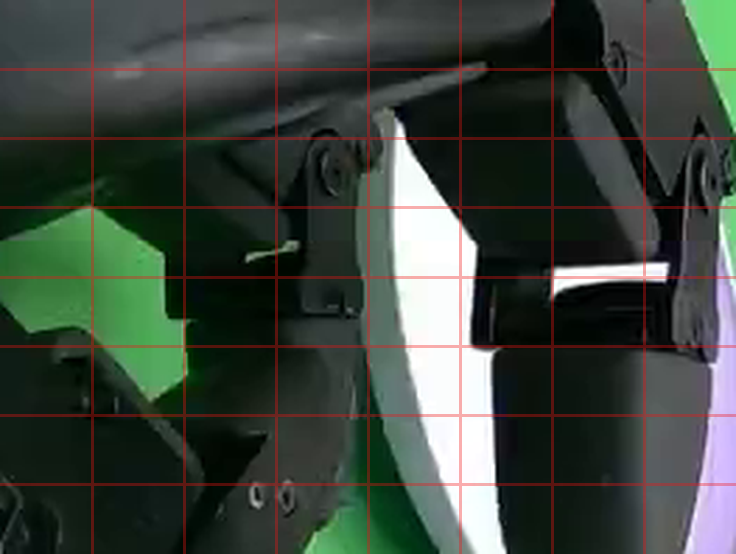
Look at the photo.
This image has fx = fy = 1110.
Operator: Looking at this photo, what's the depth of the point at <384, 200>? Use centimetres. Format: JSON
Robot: {"value_cm": 22.1}
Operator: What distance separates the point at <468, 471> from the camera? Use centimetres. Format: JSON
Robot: {"value_cm": 25.7}
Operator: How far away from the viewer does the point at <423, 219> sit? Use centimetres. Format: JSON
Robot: {"value_cm": 26.4}
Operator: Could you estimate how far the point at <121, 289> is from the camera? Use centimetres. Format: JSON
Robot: {"value_cm": 19.7}
